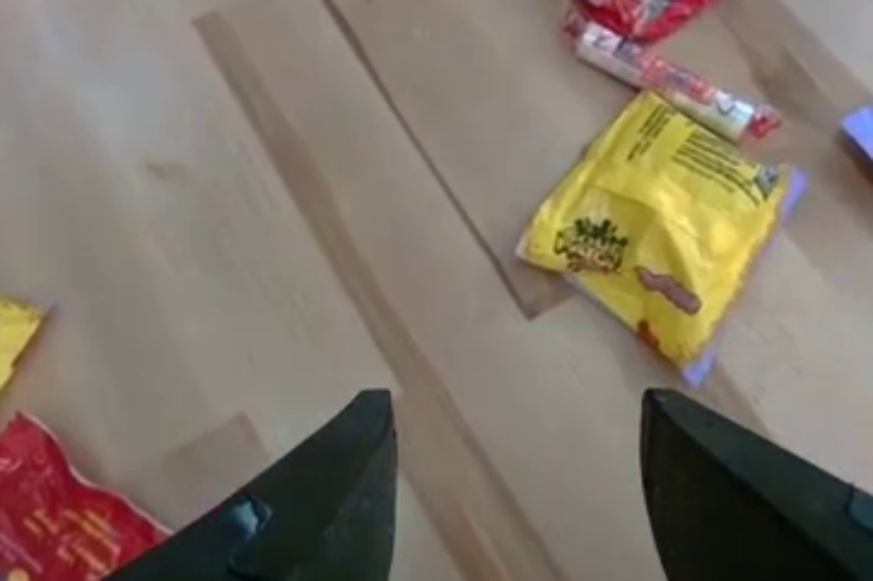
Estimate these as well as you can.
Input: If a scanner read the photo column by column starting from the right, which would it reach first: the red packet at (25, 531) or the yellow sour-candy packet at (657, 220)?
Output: the yellow sour-candy packet
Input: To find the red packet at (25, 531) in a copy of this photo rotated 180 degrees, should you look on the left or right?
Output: right
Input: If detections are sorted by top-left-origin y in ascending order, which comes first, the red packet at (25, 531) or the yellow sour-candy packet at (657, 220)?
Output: the yellow sour-candy packet
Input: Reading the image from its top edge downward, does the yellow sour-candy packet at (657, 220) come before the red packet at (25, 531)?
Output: yes
